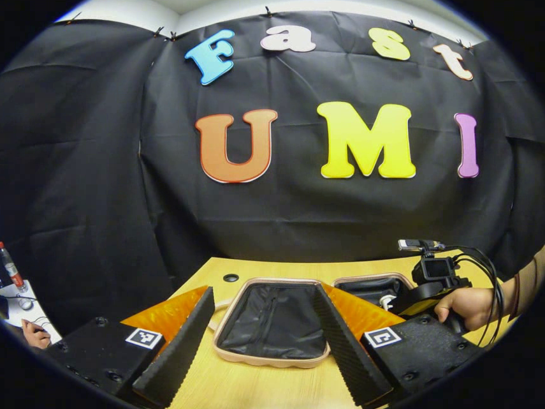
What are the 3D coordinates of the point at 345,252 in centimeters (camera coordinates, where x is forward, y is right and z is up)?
(65.0, 25.5, -19.1)

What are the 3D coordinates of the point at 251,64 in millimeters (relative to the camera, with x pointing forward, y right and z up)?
(572, -75, 587)

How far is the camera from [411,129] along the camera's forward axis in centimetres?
52.2

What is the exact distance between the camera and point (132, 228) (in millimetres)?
635

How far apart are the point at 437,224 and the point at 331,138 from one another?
0.548m

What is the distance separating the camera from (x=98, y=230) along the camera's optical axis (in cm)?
52.8

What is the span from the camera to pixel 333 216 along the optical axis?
24.71 inches

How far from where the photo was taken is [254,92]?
0.590 m

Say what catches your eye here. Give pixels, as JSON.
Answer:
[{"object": "pale wooden table", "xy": [269, 388]}]

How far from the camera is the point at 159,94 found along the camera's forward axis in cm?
61.0

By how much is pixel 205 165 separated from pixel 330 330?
0.652 meters

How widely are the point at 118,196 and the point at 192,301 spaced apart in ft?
2.367

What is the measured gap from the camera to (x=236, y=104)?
0.604 m

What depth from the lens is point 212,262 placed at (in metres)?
0.688

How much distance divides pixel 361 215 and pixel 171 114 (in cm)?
79.1
